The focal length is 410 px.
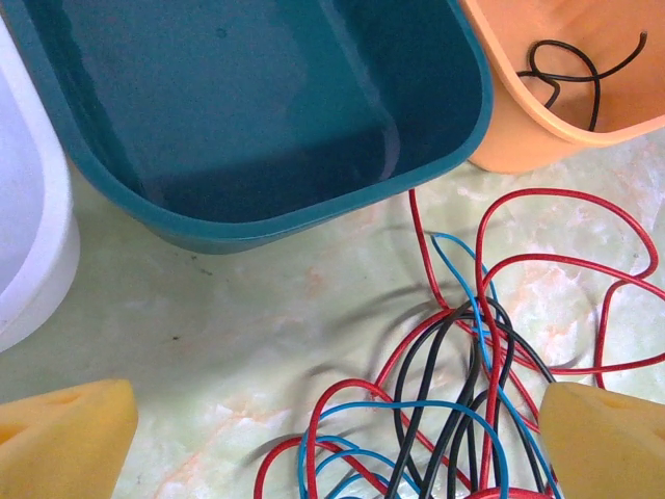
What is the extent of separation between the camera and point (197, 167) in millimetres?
187

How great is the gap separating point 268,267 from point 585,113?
0.249m

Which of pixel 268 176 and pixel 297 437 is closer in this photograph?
pixel 297 437

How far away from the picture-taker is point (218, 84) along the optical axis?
0.201 meters

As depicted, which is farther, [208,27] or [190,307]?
[208,27]

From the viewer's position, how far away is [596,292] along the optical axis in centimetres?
25.1

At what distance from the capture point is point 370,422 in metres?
0.186

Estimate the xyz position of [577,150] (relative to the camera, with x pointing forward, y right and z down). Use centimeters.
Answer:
(19.8, 12.0, -4.8)

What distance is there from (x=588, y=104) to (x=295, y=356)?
0.879 feet

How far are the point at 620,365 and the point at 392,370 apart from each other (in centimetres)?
13.2

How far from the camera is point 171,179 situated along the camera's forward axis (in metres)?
0.182

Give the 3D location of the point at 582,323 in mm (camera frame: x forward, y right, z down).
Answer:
(241, 149, 44)

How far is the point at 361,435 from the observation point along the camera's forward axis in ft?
0.599

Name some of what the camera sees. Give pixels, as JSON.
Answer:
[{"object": "single black cable", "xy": [566, 64]}]

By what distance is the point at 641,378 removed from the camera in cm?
24.4

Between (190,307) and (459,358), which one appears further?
(459,358)

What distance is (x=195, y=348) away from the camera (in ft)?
0.559
